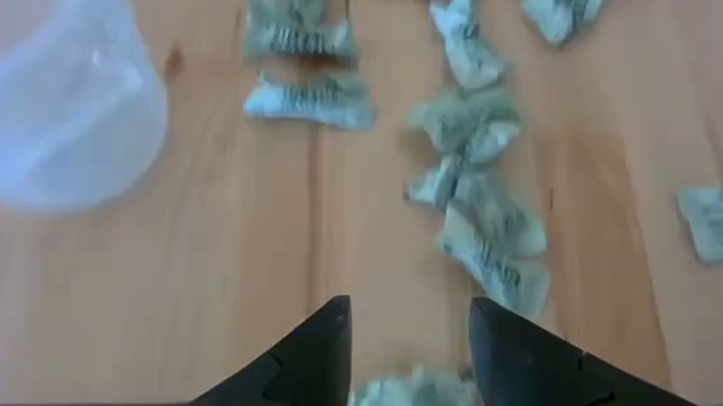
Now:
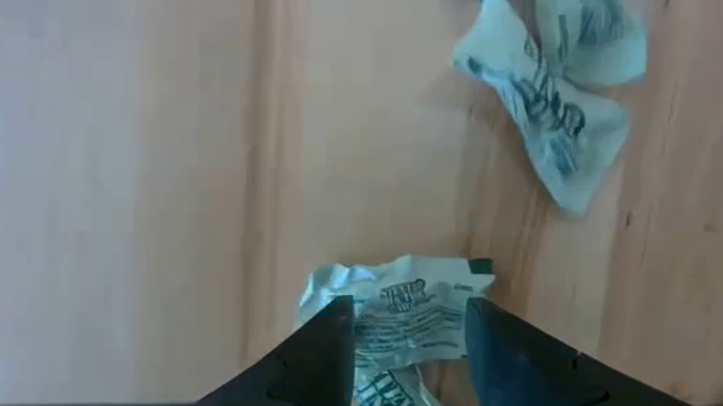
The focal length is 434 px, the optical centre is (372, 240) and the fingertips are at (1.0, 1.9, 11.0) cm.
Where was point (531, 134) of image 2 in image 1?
[487, 286]
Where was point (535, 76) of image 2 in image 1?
[482, 251]
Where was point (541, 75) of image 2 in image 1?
[486, 250]
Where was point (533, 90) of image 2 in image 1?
[483, 259]
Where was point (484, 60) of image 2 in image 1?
[452, 245]
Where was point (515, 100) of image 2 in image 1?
[474, 267]
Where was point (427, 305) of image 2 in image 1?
[438, 402]
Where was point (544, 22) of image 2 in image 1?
[483, 224]
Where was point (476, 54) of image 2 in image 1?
[447, 242]
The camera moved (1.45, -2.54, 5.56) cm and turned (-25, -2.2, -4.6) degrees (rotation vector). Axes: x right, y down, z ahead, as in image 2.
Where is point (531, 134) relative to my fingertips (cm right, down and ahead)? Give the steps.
Match in image 1: (487, 286)
Lens distortion: small
Corrected for the turn = (487, 286) rotated by (25, 2.2, 4.6) degrees = (515, 101)
Shift in y = 101 − 134 = -33 px
Pixels from centre = 101 − 240 = -139 px
Depth = (focal length × move down − pixels from centre × move ahead) ÷ shift = (434 × (-2.54) − (-139) × 5.56) ÷ (-33) = (-1102.36 − (-772.84)) ÷ (-33) = -329.52 ÷ (-33) = 10.0 cm
Right of the camera = (x − centre x) × depth ÷ focal length = (531 − 372) × 10.0 ÷ 434 = 3.7 cm
Down from the camera = (y − centre y) × depth ÷ focal length = (134 − 240) × 10.0 ÷ 434 = -2.4 cm
Offset = (right, down, depth) − fingertips = (3.7, -2.4, 10.0) − (1.0, 1.9, 11.0) = (2.7, -4.3, -1.0) cm
Between the fingers? no
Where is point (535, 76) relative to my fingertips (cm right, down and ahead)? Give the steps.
Match in image 1: (482, 251)
Lens distortion: small
Corrected for the turn = (482, 251) rotated by (25, 2.2, 4.6) degrees = (517, 61)
Shift in x = 517 − 535 = -18 px
Pixels from centre = 517 − 372 = 145 px
Depth = (focal length × move right − pixels from centre × move ahead) ÷ shift = (434 × 1.45 − 145 × 5.56) ÷ (-18) = (629.3 − 806.2) ÷ (-18) = -176.9 ÷ (-18) = 9.8 cm
Right of the camera = (x − centre x) × depth ÷ focal length = (535 − 372) × 9.8 ÷ 434 = 3.7 cm
Down from the camera = (y − centre y) × depth ÷ focal length = (76 − 240) × 9.8 ÷ 434 = -3.7 cm
Offset = (right, down, depth) − fingertips = (3.7, -3.7, 9.8) − (1.0, 1.9, 11.0) = (2.7, -5.6, -1.2) cm
Between the fingers? no
